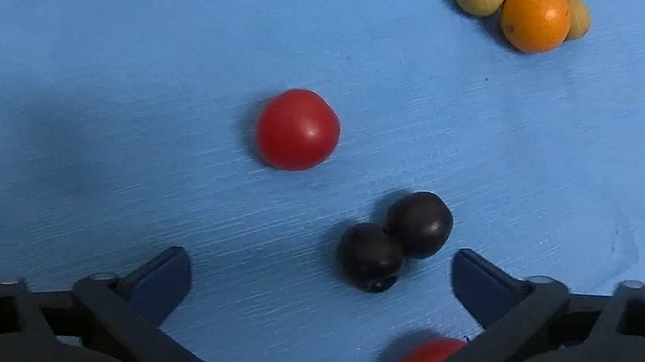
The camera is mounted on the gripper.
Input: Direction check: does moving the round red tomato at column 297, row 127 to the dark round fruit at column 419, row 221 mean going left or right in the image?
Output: right
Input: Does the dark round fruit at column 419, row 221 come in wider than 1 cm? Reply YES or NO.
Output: YES
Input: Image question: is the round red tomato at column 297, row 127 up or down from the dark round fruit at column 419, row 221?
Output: up
